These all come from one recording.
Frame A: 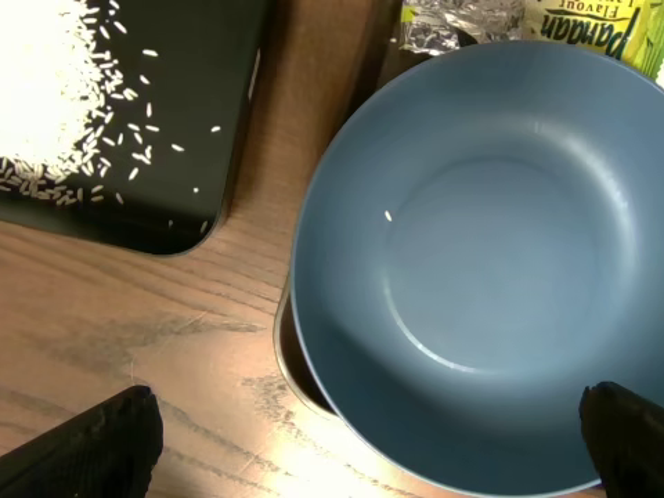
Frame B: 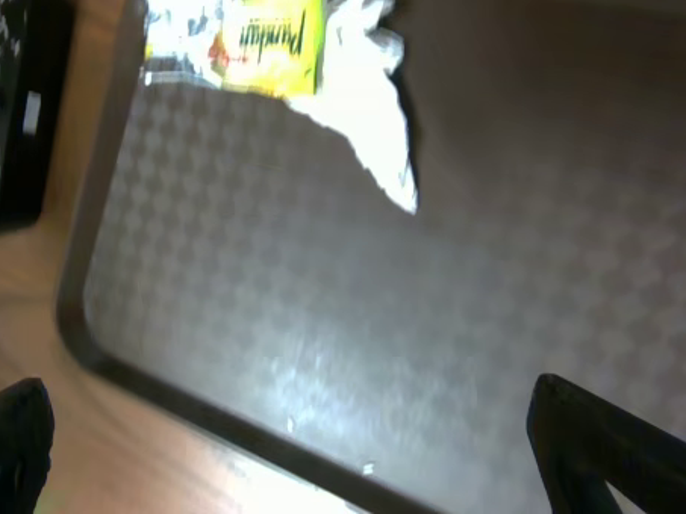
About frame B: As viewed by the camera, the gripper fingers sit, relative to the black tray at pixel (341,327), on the left.
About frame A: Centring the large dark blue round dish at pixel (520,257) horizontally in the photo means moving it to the left.
